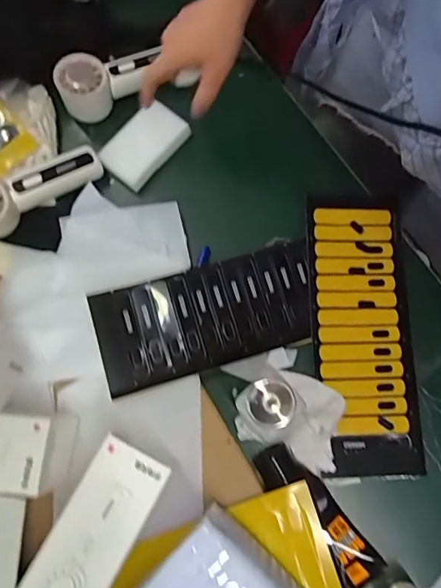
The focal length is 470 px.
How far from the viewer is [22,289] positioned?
1.763 feet

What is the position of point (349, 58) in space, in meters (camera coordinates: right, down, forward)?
(0.171, -0.306, 0.597)

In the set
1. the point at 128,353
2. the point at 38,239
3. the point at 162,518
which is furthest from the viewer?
the point at 38,239

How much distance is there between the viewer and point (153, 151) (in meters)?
0.57

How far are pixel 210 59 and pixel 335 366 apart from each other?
1.102 ft

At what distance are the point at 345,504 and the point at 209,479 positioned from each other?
142 millimetres

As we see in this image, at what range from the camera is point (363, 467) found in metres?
0.48

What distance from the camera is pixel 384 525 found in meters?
0.47

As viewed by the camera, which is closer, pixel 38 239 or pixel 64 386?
pixel 64 386

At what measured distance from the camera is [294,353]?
20.03 inches

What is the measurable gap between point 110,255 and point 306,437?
0.942 feet

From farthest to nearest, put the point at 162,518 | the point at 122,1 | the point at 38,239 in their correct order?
the point at 122,1, the point at 38,239, the point at 162,518

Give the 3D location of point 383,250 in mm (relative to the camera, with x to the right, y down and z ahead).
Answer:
(191, -50, 529)

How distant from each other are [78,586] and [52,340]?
0.736 feet

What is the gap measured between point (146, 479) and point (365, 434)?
0.23 m

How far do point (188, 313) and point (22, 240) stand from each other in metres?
0.22

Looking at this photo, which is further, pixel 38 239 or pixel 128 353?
pixel 38 239

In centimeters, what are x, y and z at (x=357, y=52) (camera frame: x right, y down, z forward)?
(17.7, -30.6, 58.1)

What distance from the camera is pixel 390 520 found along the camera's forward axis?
1.532 feet

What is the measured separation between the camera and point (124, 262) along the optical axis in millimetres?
532

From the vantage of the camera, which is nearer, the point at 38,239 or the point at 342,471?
the point at 342,471

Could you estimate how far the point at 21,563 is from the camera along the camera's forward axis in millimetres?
415

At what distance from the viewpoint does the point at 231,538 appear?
14.97 inches
